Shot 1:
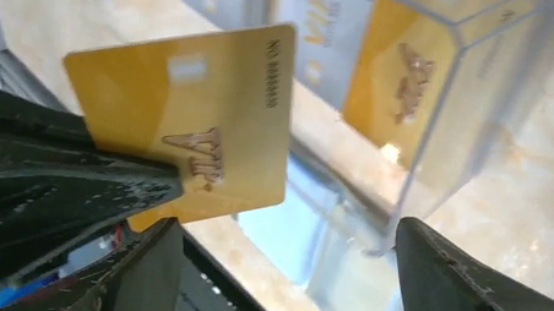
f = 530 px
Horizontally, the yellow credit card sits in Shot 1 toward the left.
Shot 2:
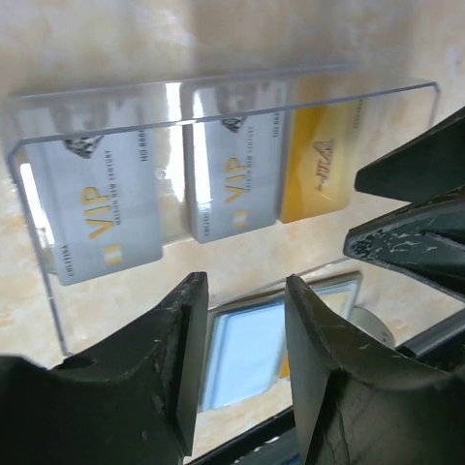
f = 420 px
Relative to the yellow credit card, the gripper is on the left.
